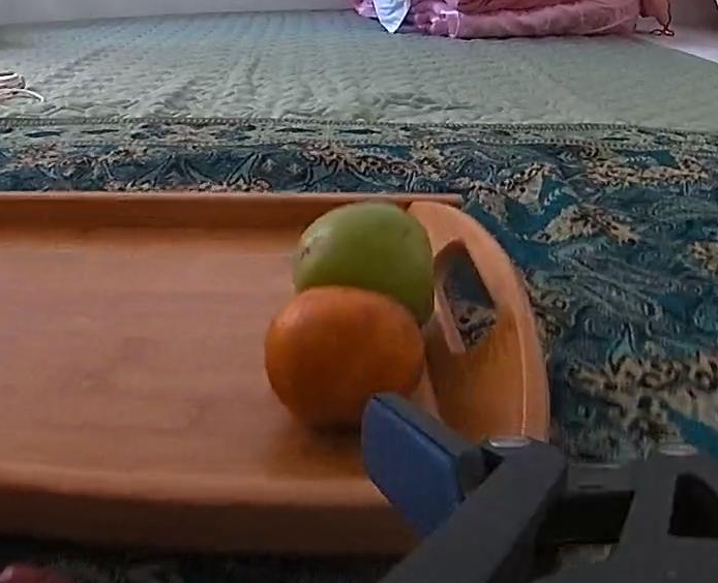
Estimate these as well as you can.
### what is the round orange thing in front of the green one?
it looks like an orange or a similar citrus fruit.

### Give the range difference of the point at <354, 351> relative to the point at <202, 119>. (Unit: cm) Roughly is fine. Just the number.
-44

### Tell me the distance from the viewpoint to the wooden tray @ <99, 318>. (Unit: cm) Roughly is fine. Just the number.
32

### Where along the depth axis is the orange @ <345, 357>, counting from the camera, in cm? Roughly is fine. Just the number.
23

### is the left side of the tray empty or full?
the left side of the tray is empty in this view.

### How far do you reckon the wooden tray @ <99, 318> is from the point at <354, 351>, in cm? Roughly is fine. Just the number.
14

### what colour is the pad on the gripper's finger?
the pad on the gripper's finger is blue.

